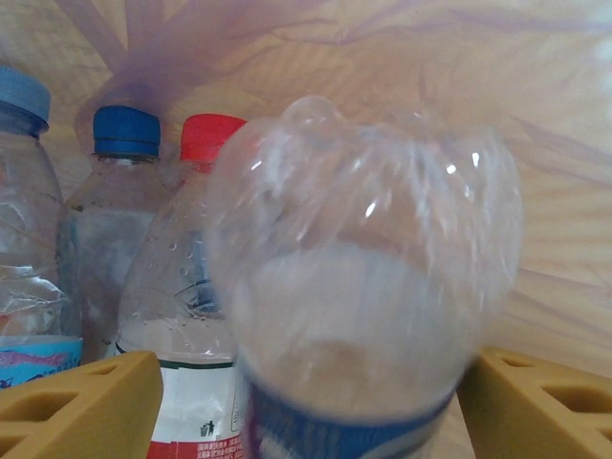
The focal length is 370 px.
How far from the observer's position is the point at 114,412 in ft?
0.241

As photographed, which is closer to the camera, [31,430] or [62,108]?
[31,430]

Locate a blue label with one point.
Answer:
[335, 432]

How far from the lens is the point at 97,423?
0.221ft

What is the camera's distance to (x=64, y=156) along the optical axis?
0.713 feet

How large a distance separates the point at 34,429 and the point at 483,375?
3.35 inches

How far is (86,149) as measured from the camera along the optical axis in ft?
0.726

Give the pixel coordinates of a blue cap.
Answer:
(124, 132)

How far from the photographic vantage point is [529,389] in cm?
6.7

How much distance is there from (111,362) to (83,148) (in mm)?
180

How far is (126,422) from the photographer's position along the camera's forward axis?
0.078 meters

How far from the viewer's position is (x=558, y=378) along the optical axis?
2.81 inches

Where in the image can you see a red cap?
[212, 134]

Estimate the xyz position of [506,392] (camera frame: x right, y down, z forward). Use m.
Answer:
(0.040, 0.032, 0.072)

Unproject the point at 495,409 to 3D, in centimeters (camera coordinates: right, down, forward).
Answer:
(4.0, 3.8, 7.6)

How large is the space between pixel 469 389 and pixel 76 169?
229 mm

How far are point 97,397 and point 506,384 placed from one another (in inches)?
3.07

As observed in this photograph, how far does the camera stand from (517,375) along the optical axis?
0.239 ft
